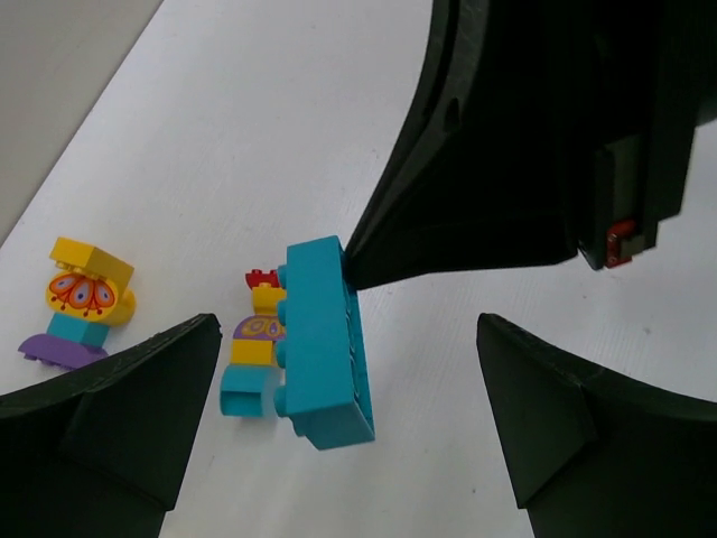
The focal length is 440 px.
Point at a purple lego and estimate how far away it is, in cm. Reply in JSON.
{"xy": [46, 348], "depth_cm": 35.3}
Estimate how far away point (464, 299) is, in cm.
39.6
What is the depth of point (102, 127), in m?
0.442
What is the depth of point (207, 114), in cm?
44.6
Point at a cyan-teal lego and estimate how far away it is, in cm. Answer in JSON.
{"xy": [325, 397], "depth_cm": 11.8}
